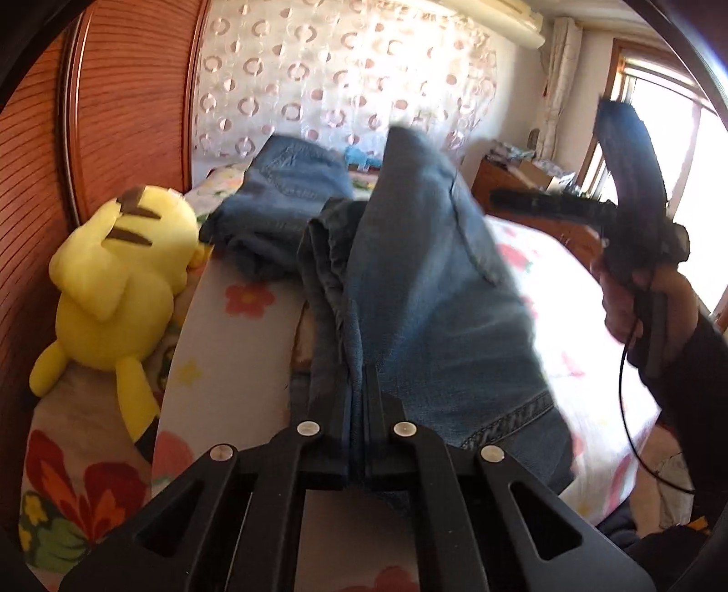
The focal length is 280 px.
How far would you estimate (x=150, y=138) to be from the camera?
60.2cm

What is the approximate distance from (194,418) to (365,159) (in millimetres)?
2044

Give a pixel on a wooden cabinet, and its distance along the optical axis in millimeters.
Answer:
[510, 178], 1676 millimeters

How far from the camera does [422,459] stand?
6.5 centimetres

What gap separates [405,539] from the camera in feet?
0.363

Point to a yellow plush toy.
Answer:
(114, 278)

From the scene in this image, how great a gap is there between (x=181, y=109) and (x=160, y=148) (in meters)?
0.224

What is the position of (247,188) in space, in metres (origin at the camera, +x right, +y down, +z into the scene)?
(-0.120, -0.129, 0.274)

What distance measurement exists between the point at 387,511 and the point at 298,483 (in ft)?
0.315

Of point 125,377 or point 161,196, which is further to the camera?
point 161,196

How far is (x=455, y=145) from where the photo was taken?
184.3 cm

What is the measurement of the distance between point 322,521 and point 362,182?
142.0 cm

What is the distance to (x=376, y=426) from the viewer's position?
3.14 inches

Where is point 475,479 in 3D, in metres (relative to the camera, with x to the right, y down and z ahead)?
(0.032, 0.048, 0.062)

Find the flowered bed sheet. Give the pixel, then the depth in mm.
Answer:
(237, 355), 177 mm

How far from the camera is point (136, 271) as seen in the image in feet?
1.134

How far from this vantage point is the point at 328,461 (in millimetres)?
70

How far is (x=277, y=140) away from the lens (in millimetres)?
351

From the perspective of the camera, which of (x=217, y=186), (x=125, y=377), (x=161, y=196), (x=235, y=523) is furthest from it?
(x=217, y=186)

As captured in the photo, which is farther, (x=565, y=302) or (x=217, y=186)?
(x=217, y=186)
